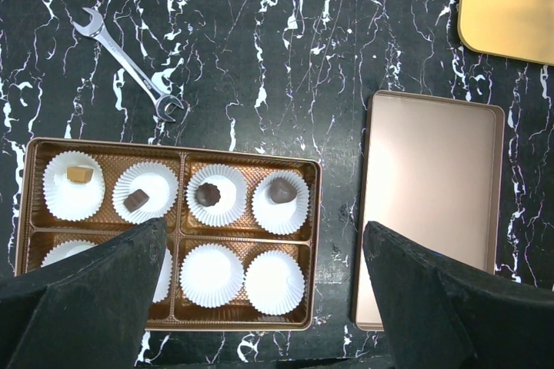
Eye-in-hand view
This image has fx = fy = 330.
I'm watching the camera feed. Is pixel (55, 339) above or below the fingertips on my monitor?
Pixel (55, 339) appears below the fingertips in the frame.
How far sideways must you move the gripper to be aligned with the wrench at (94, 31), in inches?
About 8.3 in left.
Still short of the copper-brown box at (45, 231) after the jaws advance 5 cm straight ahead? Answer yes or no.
yes
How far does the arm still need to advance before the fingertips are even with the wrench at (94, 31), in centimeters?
Close to 32.3 cm.
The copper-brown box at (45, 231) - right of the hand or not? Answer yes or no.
no
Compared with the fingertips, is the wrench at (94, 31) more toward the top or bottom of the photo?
The wrench at (94, 31) is closer to the top edge than the fingertips.
